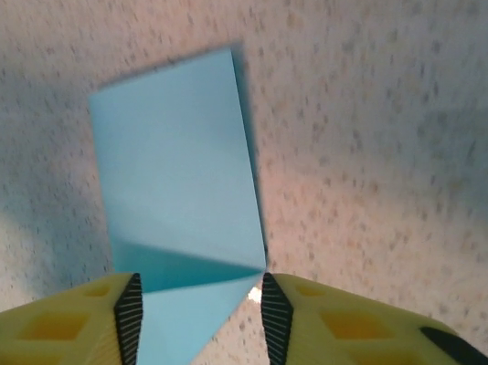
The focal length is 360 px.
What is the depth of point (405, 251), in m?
0.124
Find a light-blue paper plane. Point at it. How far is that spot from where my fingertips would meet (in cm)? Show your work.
Where the fingertips would meet: at (202, 290), depth: about 9.3 cm
Light-blue paper plane: at (175, 172), depth: about 18.2 cm
Forward = object depth - fingertip depth = 18.2 - 9.3 = 8.9 cm
Right of the fingertips: about -1.2 cm
Down from the fingertips: about -2.7 cm
Total distance = sqrt(forward^2 + right^2 + down^2) = sqrt(8.9^2 + (-1.2)^2 + (-2.7)^2) = 9.4 cm
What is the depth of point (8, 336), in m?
0.060
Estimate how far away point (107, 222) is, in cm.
21.4
